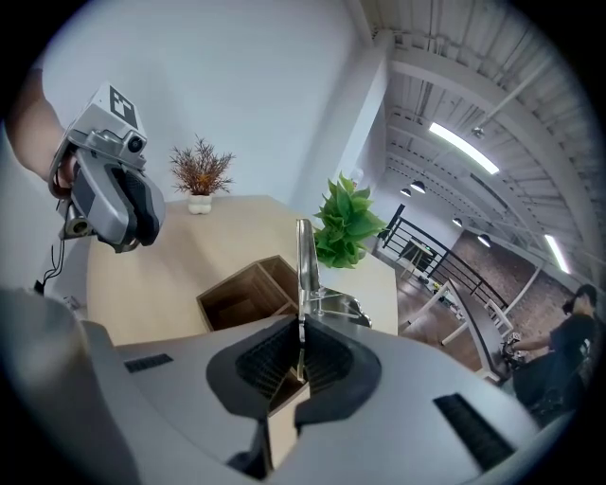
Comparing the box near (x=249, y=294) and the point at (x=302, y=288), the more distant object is the box near (x=249, y=294).
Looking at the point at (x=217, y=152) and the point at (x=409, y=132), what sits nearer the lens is the point at (x=217, y=152).
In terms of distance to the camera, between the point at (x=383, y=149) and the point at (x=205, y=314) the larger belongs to the point at (x=383, y=149).
